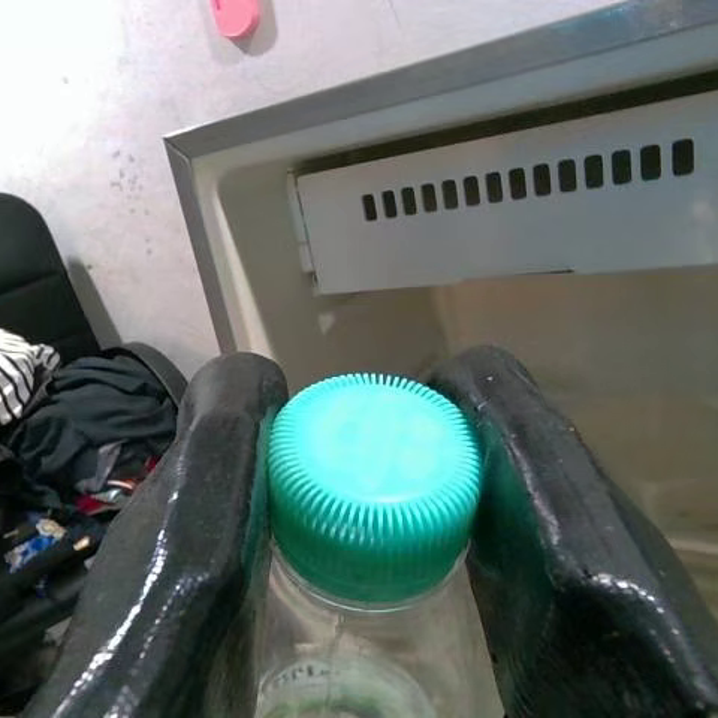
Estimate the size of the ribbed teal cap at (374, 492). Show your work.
Real size ≈ 3.2 cm
Endpoints: (374, 374), (374, 602)
Size in pixels = 602 - 374 = 228 px
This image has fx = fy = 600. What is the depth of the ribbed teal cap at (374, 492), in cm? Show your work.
Distance = focal length · real size / size in pixels = 600 · 3.2 / 228 = 8.4 cm
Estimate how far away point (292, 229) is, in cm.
46.7
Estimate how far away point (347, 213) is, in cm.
45.8
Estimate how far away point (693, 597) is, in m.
0.057
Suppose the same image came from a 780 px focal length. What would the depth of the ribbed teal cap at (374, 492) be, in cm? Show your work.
Distance = focal length · real size / size in pixels = 780 · 3.2 / 228 = 10.9 cm
